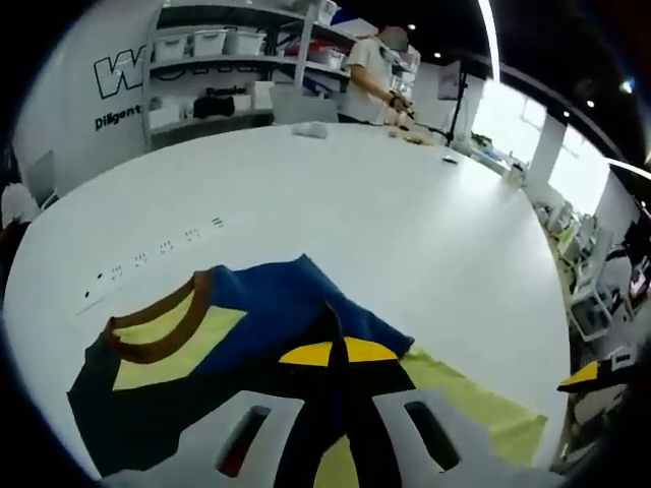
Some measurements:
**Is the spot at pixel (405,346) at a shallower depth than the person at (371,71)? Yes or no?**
yes

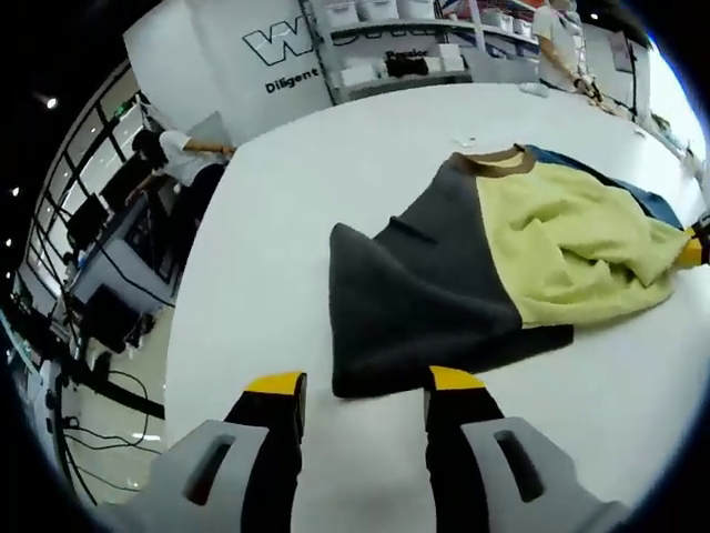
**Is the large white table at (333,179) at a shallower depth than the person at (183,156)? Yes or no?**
yes

